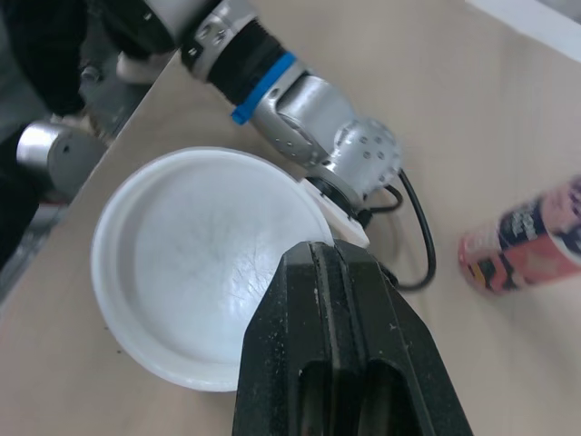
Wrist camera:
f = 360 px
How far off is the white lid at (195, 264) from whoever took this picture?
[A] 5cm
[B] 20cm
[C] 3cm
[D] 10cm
D

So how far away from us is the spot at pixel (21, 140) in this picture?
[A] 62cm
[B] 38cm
B

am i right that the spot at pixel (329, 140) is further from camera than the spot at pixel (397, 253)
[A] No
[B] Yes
A

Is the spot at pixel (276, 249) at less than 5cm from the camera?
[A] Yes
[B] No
B

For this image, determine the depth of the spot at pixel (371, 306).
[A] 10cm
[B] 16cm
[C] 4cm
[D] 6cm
D

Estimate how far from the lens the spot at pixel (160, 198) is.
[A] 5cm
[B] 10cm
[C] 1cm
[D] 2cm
B

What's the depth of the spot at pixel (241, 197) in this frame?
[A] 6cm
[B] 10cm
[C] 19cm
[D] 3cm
B

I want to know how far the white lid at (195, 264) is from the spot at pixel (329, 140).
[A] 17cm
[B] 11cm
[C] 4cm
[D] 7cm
A

